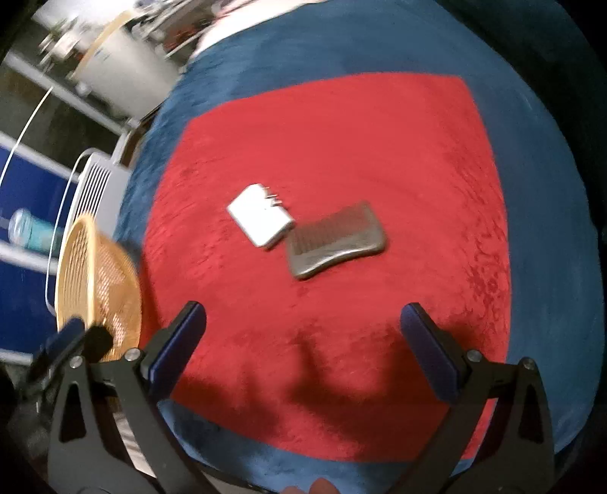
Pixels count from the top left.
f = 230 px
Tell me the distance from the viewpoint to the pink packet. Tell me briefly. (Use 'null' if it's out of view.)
null
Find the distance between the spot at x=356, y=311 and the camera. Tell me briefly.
It's 190 mm away.
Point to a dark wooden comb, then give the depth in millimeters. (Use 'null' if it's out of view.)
x=336, y=239, 208 mm
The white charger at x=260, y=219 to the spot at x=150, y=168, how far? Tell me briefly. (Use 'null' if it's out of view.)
Somewhere around 293 mm.
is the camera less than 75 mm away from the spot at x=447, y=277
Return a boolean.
False
